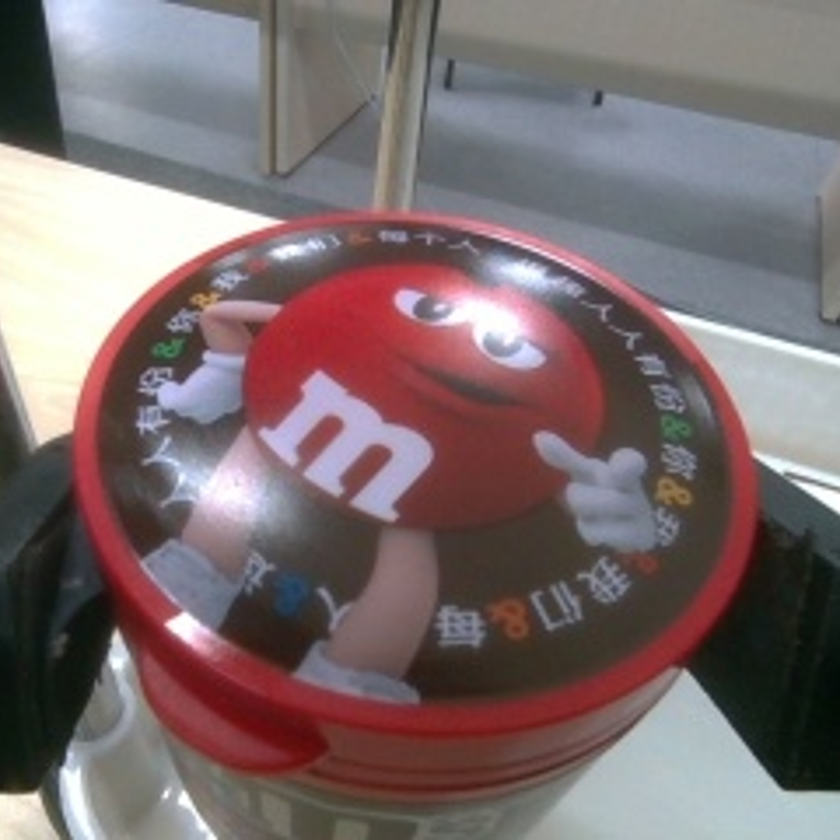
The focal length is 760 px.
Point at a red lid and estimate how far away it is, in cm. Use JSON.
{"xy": [418, 467], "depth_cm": 7.2}
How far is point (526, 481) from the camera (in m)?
0.07
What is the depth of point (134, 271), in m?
0.37
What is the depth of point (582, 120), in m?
1.87
